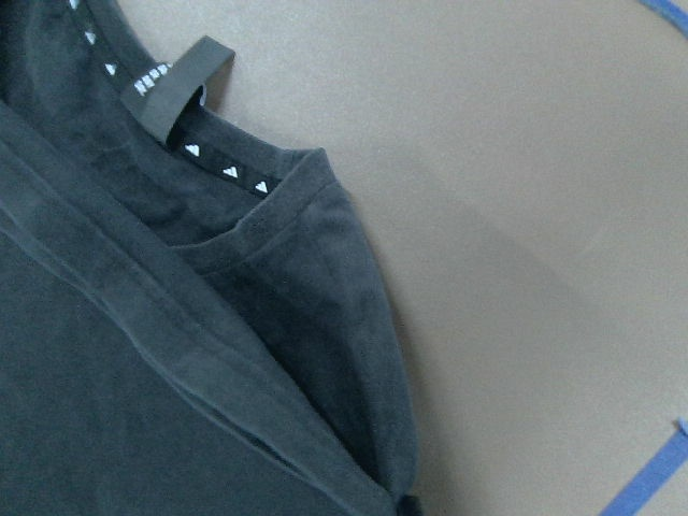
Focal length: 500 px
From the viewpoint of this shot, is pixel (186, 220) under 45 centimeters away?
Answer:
yes
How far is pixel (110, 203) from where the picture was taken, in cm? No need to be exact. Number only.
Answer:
22
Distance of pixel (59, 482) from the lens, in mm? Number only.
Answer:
223
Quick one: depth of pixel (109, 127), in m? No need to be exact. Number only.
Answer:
0.23
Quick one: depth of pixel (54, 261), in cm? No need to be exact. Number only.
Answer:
22
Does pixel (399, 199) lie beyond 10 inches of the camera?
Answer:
no
